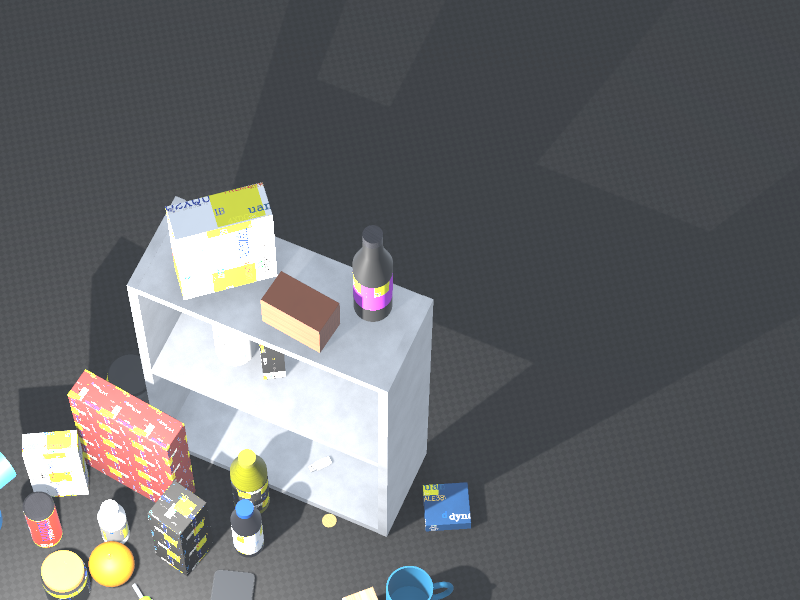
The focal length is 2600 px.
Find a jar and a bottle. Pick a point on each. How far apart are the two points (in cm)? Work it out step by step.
Jar: at (65, 577), depth: about 432.1 cm
Bottle: at (372, 277), depth: about 383.8 cm
Gap across the image: about 71.4 cm
Depth gap = 432.1 - 383.8 = 48.3 cm
Total distance = sqrt(gap across the image^2 + depth gap^2) = sqrt(71.4^2 + 48.3^2) = 86.2 cm
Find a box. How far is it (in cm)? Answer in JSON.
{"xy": [180, 528], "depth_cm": 425.5}
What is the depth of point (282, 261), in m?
4.012
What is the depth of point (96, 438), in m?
4.364
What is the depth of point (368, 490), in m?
4.480
